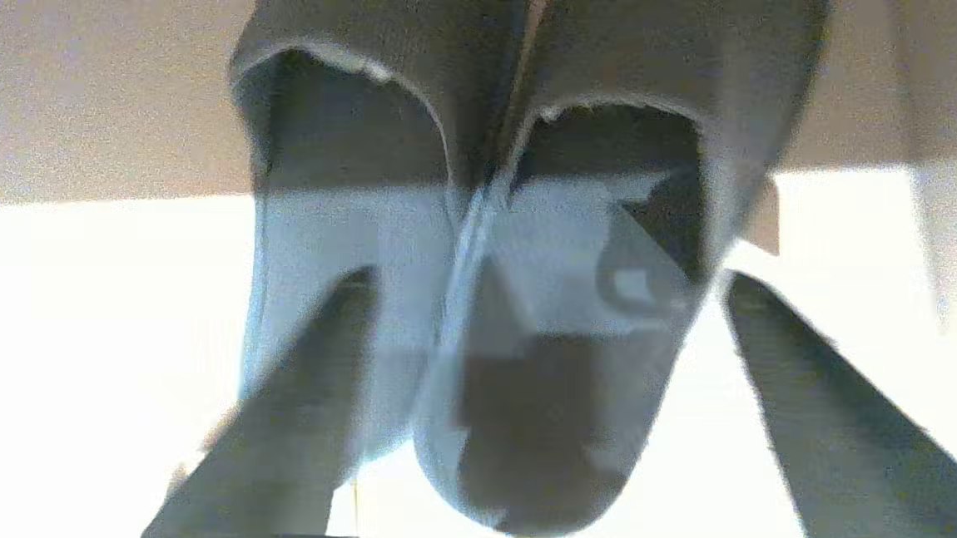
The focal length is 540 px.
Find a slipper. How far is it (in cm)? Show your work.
Location: (567, 225)
Edge pixels: (482, 200), (709, 283)
Size in pixels = sqrt((709 - 482)**2 + (283 - 200)**2) = 242 px
True size ~ 8.8 cm
Depth = focal length * true size / size in pixels = 540 * 8.8 / 242 = 19.6 cm
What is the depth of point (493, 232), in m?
0.198
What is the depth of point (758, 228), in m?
0.203
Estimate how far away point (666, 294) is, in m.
0.184
